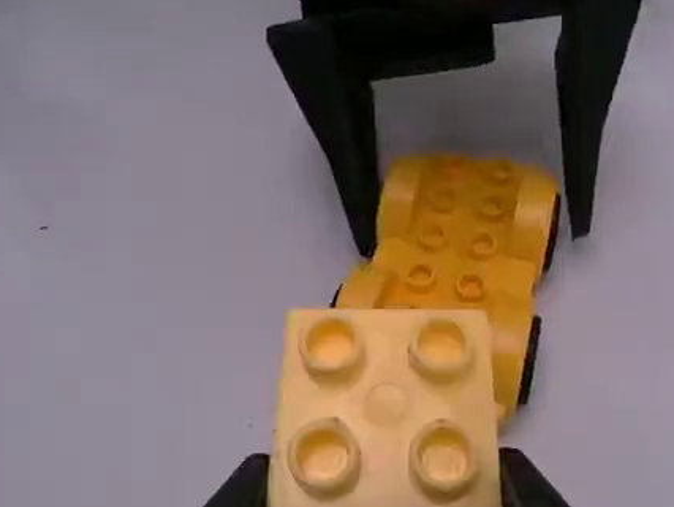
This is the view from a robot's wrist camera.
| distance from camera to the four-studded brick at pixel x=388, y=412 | 0.093 m. |
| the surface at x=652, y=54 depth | 0.269 m. |
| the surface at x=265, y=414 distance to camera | 0.199 m. |
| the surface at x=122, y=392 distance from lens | 0.212 m. |
